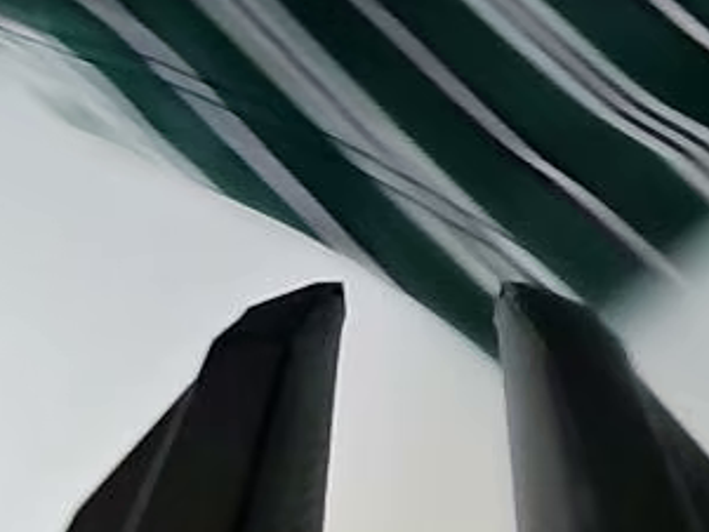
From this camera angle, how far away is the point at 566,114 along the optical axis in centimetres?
16.4

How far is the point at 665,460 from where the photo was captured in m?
0.062

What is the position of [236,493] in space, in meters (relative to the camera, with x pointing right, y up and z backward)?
(-0.010, -0.019, -0.061)

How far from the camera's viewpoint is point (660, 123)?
16.1cm

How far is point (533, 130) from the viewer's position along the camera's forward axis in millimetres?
165

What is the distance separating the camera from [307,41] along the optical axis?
0.557 feet

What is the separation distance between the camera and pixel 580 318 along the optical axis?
0.256ft

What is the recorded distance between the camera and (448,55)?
0.549ft

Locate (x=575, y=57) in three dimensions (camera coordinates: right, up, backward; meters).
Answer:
(0.052, 0.049, -0.162)

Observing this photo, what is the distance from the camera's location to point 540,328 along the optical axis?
0.075m

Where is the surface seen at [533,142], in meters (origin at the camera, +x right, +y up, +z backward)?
(0.043, 0.029, -0.166)

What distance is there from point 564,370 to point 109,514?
0.141 ft

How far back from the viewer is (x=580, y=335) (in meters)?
0.075
